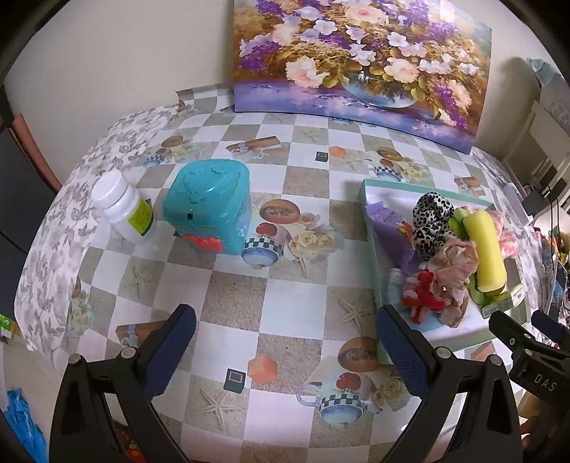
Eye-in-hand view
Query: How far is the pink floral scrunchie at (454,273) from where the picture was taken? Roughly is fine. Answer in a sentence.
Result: Judging by eye, the pink floral scrunchie at (454,273) is 0.17 m from the camera.
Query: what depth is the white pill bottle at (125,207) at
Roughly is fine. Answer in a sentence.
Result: Seen from the camera, the white pill bottle at (125,207) lies at a depth of 0.21 m.
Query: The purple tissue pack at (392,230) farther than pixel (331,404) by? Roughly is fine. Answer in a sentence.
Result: The additional distance from the camera to the purple tissue pack at (392,230), beyond pixel (331,404), is 0.04 m.
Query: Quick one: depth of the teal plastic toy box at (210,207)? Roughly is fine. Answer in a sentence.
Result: The teal plastic toy box at (210,207) has a depth from the camera of 0.18 m.
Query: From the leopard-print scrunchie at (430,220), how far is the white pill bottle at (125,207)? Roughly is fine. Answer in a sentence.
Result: The 3D distance between the leopard-print scrunchie at (430,220) and the white pill bottle at (125,207) comes to 0.36 m.
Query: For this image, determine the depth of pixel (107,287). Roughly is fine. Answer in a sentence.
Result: Seen from the camera, pixel (107,287) lies at a depth of 0.23 m.
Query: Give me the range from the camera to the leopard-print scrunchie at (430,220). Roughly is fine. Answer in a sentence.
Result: The picture puts the leopard-print scrunchie at (430,220) at a depth of 0.21 m.
